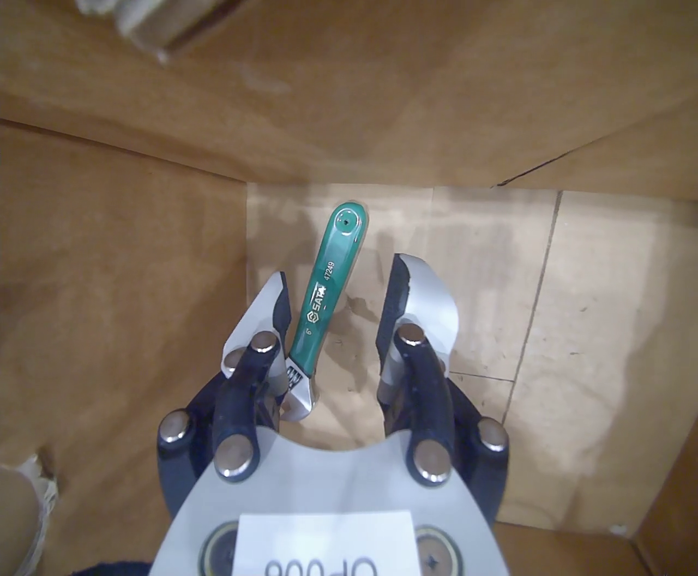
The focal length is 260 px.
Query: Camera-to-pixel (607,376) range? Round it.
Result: It's about 5 inches away.
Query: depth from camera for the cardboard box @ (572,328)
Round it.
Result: 5 inches or so.
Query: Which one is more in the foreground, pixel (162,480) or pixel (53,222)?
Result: Pixel (162,480) is nearer.
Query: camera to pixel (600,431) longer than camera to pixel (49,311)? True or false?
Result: true
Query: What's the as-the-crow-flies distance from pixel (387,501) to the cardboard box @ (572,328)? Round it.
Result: Best guess: 6 inches.
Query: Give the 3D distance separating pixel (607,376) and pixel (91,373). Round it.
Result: Best guess: 10 inches.
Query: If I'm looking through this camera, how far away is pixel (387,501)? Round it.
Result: Roughly 2 inches from the viewpoint.
